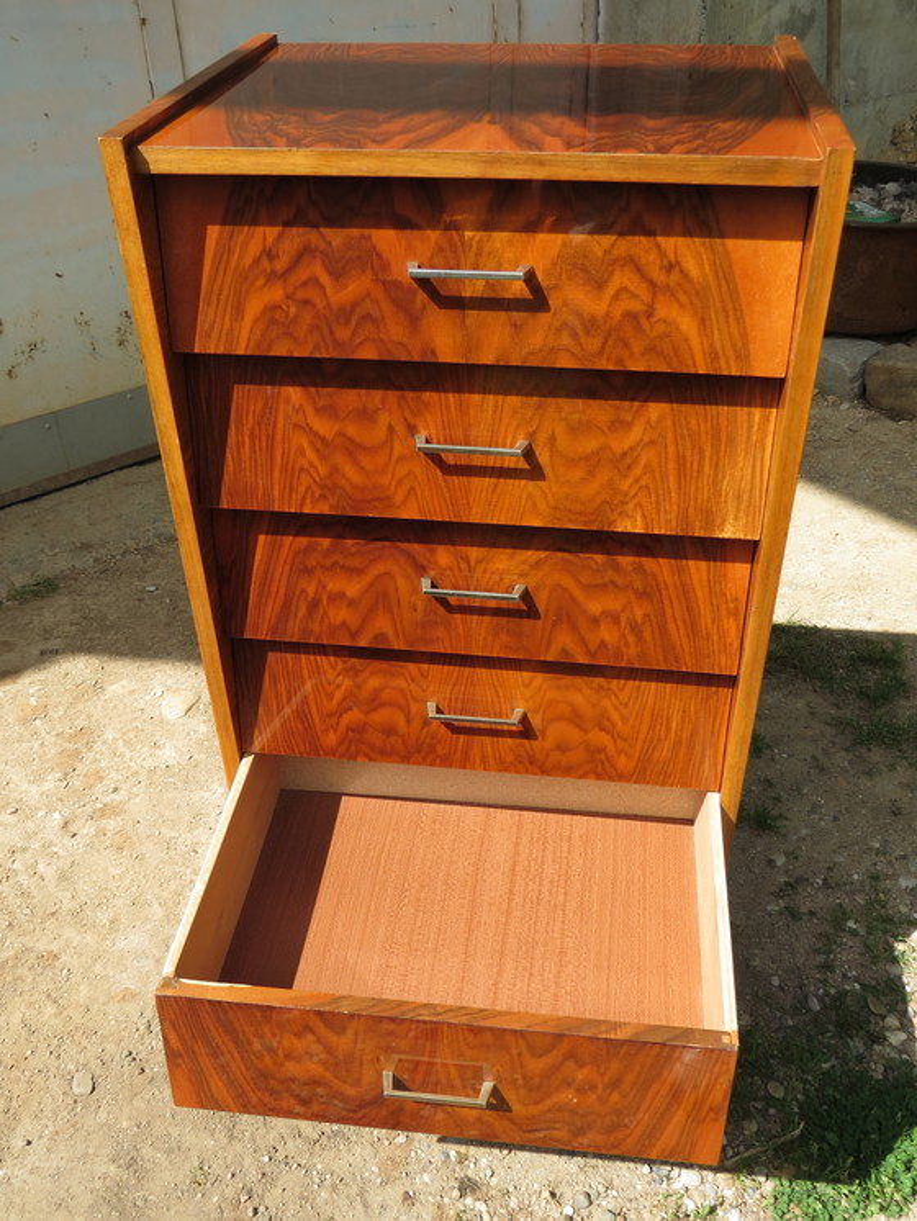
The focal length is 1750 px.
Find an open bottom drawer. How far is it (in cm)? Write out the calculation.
Position in the image: (457, 973)
Edges: (177, 943), (732, 997)
Apparent size = √((732 - 177)² + (997 - 943)²) = 558 px
Real size ≈ 51.4 cm
Depth = focal length · real size / apparent size = 1750 · 51.4 / 558 = 161.2 cm
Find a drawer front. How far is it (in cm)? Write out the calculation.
Position in the image: (470, 226)
Edges: (166, 261), (795, 280)
Apparent size = √((795 - 166)² + (280 - 261)²) = 629 px
Real size ≈ 50.5 cm
Depth = focal length · real size / apparent size = 1750 · 50.5 / 629 = 140.5 cm
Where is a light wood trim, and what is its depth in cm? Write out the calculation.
Position in the image: (786, 467)
Edges: (727, 845), (840, 148)
Apparent size = √((840 - 727)² + (845 - 148)²) = 706 px
Real size ≈ 57.5 cm
Depth = focal length · real size / apparent size = 1750 · 57.5 / 706 = 142.5 cm
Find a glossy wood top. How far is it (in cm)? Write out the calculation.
Position in the image: (498, 113)
Edges: (144, 133), (808, 108)
Apparent size = √((808 - 144)² + (133 - 108)²) = 664 px
Real size ≈ 56.5 cm
Depth = focal length · real size / apparent size = 1750 · 56.5 / 664 = 148.9 cm
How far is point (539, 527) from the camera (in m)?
1.54
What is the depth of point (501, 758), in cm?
170.0
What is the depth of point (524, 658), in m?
1.62
